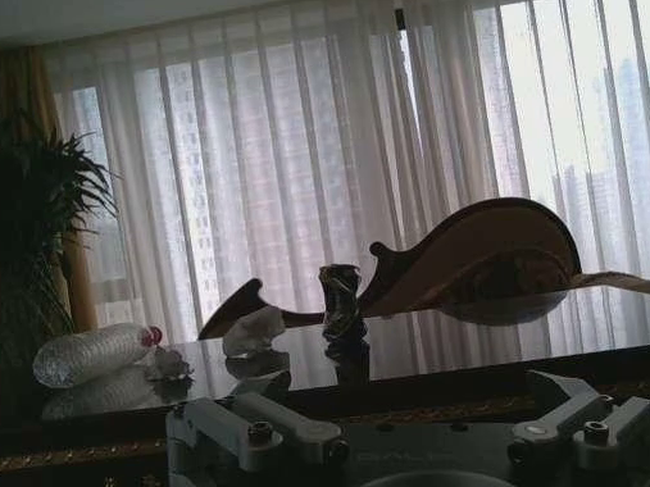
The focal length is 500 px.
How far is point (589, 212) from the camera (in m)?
2.592
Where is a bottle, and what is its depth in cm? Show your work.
Pixel: (71, 360)
Edge pixels: (90, 331), (104, 373)
Size in pixels = √((104 - 90)² + (373 - 331)²) = 44 px
True size ≈ 5.5 cm
Distance from the camera = focal length · true size / size in pixels = 500 · 5.5 / 44 = 62.5 cm
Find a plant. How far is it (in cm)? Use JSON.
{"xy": [41, 185], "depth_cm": 197.4}
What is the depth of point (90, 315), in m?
2.707
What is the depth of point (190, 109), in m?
2.706
